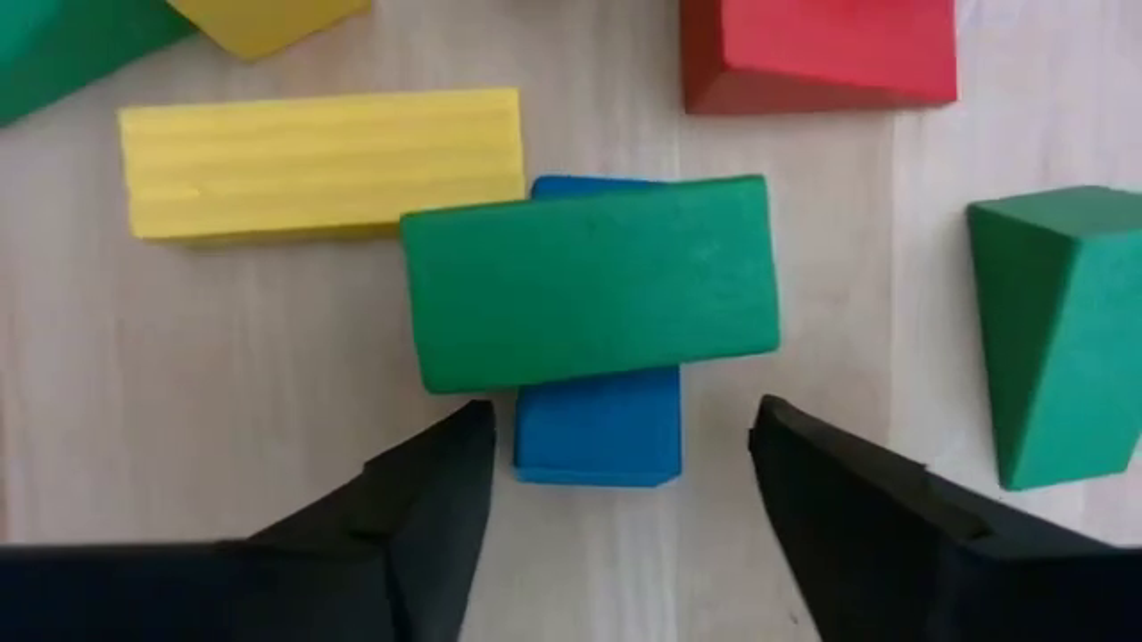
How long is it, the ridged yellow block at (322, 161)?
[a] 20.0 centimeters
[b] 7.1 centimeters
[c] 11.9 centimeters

[b] 7.1 centimeters

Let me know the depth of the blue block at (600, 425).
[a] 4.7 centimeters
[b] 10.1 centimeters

[b] 10.1 centimeters

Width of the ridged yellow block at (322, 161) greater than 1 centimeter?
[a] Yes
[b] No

[a] Yes

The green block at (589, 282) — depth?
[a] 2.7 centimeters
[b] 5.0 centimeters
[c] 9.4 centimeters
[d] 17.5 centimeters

[c] 9.4 centimeters

